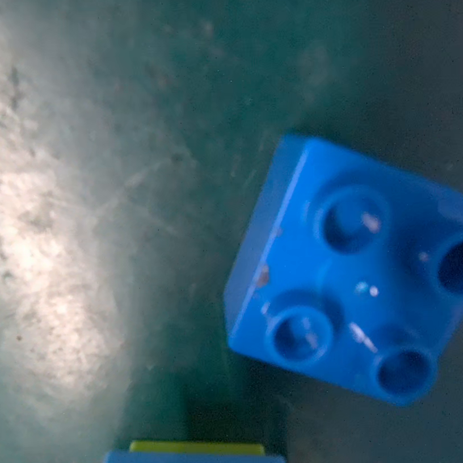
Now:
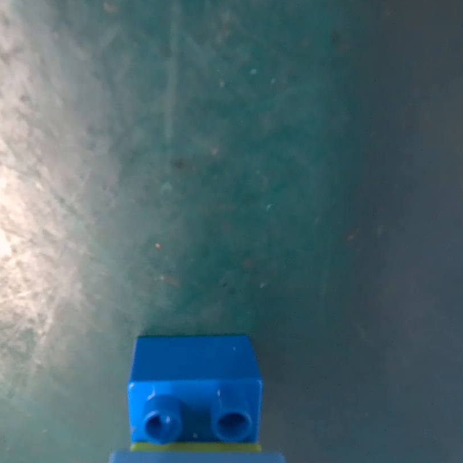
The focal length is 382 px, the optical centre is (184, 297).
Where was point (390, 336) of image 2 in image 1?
[334, 406]
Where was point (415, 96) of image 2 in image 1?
[281, 116]
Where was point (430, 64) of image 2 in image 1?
[290, 73]
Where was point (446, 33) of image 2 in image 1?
[301, 28]
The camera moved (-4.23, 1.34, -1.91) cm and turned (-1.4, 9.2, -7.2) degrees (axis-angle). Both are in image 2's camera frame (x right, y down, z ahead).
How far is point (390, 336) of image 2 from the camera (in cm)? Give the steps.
Match in image 1: (334, 406)
Lens distortion: small, but non-square pixels can throw off triangulation
Estimated depth ≈ 10.9 cm
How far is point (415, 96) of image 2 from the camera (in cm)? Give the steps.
Match in image 1: (281, 116)
Lens distortion: small, but non-square pixels can throw off triangulation
Estimated depth ≈ 8.6 cm
